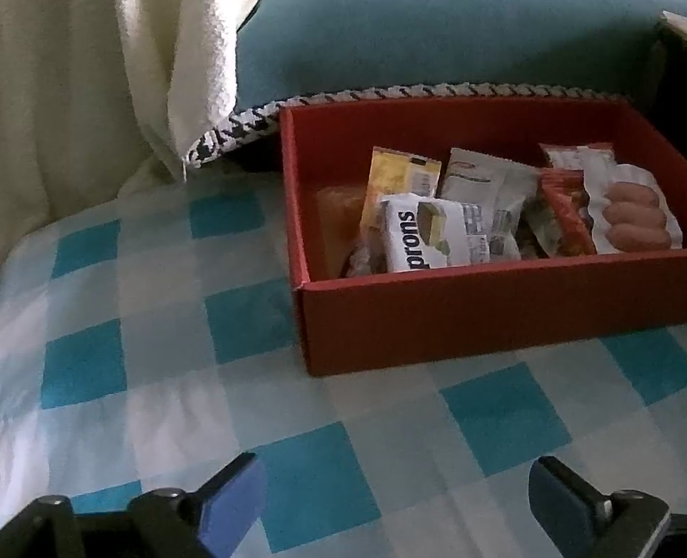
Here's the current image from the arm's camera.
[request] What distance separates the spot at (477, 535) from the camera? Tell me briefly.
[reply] Close to 8.7 in.
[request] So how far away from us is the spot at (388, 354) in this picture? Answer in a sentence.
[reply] It's about 11.0 in away.
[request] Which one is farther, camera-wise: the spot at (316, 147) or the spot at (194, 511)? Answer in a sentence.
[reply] The spot at (316, 147) lies farther out.
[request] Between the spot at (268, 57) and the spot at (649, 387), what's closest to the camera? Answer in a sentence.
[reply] Pretty sure it's the spot at (649, 387).
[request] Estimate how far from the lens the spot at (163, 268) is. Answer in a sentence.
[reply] I'd say 13.6 in.
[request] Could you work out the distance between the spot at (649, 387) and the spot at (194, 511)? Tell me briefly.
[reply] Estimated: 10.8 in.
